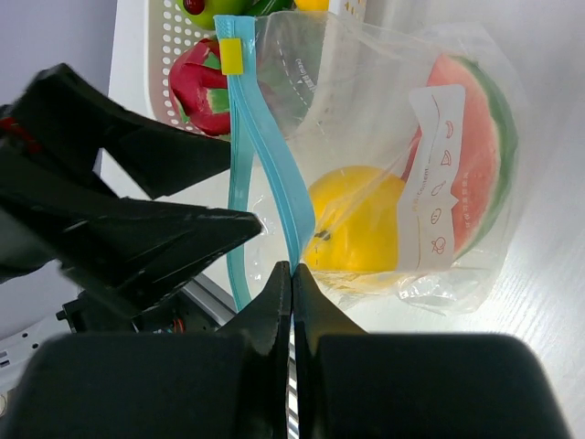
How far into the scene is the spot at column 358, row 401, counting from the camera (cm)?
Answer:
Maybe 3.1 centimetres.
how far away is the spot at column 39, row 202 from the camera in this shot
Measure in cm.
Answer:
Somewhere near 13.6 centimetres.
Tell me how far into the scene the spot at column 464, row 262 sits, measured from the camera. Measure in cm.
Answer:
The camera is 29.1 centimetres from the spot at column 464, row 262.
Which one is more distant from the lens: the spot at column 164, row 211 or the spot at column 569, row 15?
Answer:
I think the spot at column 569, row 15.
